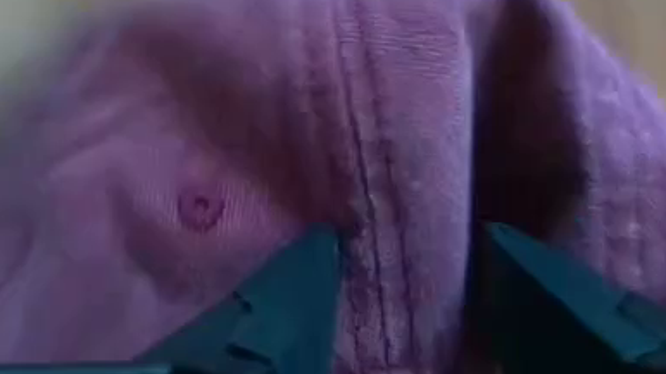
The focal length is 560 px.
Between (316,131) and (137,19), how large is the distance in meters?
0.047

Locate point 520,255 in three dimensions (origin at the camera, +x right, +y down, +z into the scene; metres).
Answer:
(0.029, 0.011, 0.087)

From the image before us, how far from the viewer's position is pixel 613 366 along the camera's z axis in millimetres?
60

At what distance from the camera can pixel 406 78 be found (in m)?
0.102

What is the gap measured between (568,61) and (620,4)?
23mm

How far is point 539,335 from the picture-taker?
79mm

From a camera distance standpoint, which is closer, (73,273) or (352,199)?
(352,199)

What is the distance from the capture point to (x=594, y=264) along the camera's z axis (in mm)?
99

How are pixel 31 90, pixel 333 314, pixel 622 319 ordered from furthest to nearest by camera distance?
pixel 31 90, pixel 333 314, pixel 622 319

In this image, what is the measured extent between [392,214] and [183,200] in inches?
1.77

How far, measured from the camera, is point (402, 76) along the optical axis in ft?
0.335

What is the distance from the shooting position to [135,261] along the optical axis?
0.123 meters

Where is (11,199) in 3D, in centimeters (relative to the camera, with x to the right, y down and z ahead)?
(-7.3, 0.2, 13.0)

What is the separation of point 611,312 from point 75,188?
0.108m

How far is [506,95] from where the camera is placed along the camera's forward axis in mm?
107

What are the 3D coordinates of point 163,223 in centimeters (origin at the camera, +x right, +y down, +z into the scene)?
(-3.6, 0.7, 12.1)

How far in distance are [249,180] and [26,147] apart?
55 millimetres

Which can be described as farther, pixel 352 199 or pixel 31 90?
pixel 31 90

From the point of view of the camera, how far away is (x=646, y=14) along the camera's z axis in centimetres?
11.0

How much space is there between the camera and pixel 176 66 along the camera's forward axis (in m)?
0.115

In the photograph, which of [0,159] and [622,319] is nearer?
[622,319]

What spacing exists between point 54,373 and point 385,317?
77 mm

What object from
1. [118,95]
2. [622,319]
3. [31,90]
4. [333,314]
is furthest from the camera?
[31,90]
